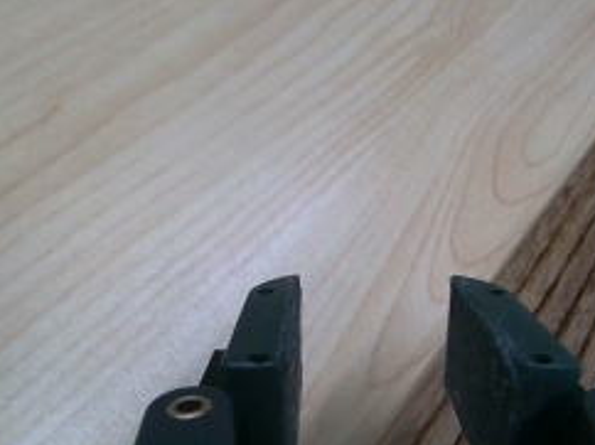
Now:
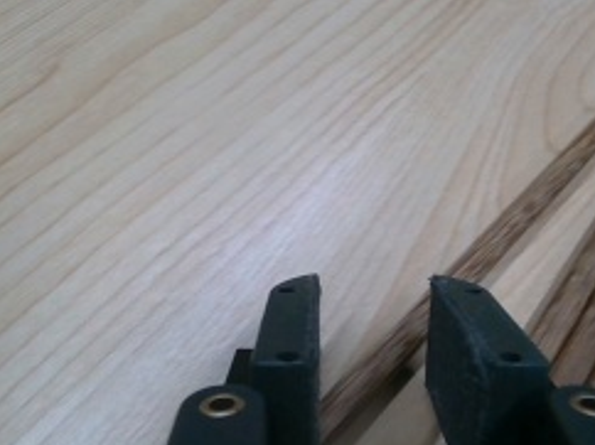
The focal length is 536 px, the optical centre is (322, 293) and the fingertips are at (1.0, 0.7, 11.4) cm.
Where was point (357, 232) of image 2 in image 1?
[326, 266]
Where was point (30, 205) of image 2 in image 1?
[30, 232]
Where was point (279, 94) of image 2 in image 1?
[260, 140]
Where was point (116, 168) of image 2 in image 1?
[111, 201]
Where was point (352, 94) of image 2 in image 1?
[326, 143]
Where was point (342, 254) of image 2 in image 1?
[313, 285]
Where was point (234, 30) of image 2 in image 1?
[222, 80]
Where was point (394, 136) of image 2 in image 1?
[361, 182]
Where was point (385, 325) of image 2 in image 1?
[349, 348]
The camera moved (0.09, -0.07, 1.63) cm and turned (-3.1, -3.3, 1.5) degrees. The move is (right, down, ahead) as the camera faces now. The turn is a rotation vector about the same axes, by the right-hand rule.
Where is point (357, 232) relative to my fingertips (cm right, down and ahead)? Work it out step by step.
In image 1: (326, 266)
Lens distortion: small
Without the rotation = (326, 266) rotated by (3.1, 3.3, -1.5) degrees = (356, 236)
Parallax in y = 236 - 232 = 4 px, too small to triangulate
Depth by eye: about 13.0 cm
Right of the camera = (x - centre x) * depth / focal length = (357 - 322) * 13.0 / 536 = 0.8 cm
Down from the camera = (y - centre y) * depth / focal length = (232 - 293) * 13.0 / 536 = -1.5 cm
From the fingertips = (right, down, depth) - fingertips = (0.8, -1.5, 13.0) - (1.0, 0.7, 11.4) = (-0.2, -2.2, 1.6) cm
Between the fingers? no
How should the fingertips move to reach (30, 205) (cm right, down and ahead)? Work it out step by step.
In image 1: (30, 232)
Lens distortion: small
Without the rotation = (30, 232) rotated by (3.1, 3.3, -1.5) degrees = (65, 212)
Parallax in x = 65 - 30 = 35 px
Pixels from centre = 65 - 322 = -257 px
Depth = (focal length * move right - pixels from centre * move ahead) / parallax = (536 * 0.09 - (-257) * 1.63) / 35 = (48.24 - (-418.91)) / 35 = 467.15 / 35 = 13.3 cm
Right of the camera = (x - centre x) * depth / focal length = (30 - 322) * 13.3 / 536 = -7.2 cm
Down from the camera = (y - centre y) * depth / focal length = (205 - 293) * 13.3 / 536 = -2.2 cm
From the fingertips = (right, down, depth) - fingertips = (-7.2, -2.2, 13.3) - (1.0, 0.7, 11.4) = (-8.2, -2.9, 1.9) cm
Between the fingers? no
